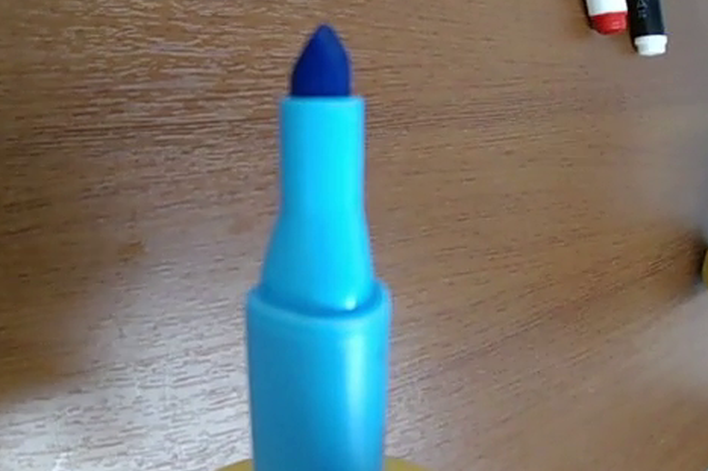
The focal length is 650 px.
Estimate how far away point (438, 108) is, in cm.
19.3
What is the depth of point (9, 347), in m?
0.129
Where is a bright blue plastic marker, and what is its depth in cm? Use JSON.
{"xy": [317, 305], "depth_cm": 5.6}
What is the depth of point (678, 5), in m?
0.281
